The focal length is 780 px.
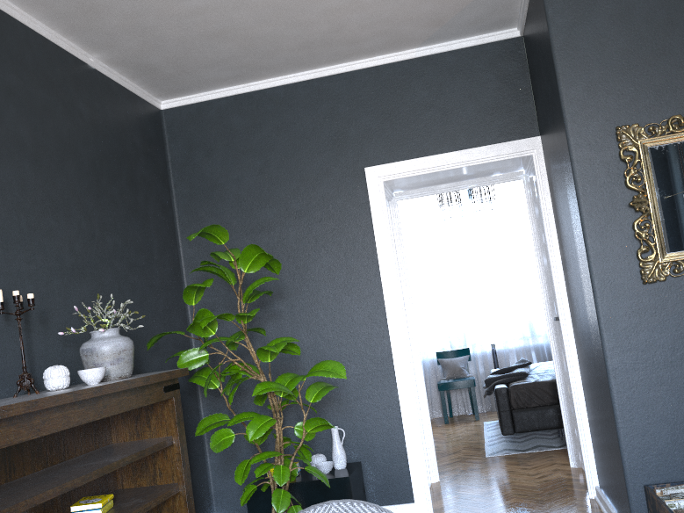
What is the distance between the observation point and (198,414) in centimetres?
523

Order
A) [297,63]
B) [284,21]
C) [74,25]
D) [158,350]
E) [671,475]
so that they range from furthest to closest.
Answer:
[297,63], [158,350], [284,21], [74,25], [671,475]

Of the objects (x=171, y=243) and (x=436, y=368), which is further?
(x=436, y=368)

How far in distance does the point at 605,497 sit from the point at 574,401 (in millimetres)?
619

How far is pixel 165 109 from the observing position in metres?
5.46

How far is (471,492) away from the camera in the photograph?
540cm

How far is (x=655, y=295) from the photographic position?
3755 mm

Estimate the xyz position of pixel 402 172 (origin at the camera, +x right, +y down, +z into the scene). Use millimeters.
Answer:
(395, -548, 5112)

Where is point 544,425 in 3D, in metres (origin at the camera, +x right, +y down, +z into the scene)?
(1.70, 1.42, 6.55)

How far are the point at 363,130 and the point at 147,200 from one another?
1490 mm

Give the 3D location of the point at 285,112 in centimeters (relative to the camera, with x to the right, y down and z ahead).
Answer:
(-38, -98, 531)

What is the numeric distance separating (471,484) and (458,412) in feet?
12.6

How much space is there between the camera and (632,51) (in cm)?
385

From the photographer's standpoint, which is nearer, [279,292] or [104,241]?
[104,241]

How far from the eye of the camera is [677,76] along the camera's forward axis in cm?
381

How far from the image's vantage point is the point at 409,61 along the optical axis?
5.19 meters

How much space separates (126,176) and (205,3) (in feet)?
4.03

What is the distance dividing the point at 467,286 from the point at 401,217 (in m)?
1.17

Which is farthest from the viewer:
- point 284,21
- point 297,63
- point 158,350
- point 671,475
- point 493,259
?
point 493,259

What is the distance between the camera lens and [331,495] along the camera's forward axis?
4.56 meters

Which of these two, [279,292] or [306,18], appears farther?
[279,292]

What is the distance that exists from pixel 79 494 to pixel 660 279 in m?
2.89

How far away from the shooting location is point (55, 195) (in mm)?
3829
